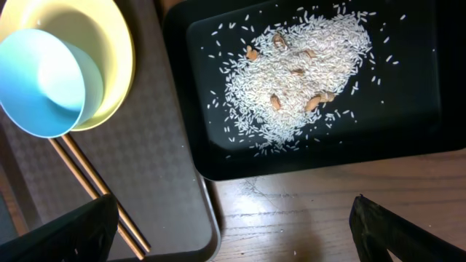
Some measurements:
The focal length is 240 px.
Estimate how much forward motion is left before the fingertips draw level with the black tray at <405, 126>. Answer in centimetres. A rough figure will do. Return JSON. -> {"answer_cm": 16}
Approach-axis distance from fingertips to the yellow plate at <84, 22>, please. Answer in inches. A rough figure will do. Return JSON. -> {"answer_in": 10}
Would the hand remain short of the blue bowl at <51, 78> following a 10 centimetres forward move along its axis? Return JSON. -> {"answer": true}
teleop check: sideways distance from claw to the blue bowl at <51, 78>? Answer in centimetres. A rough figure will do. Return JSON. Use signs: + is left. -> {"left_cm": 24}
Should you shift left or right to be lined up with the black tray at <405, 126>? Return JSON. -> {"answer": "right"}
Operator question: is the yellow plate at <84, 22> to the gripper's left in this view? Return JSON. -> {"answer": true}
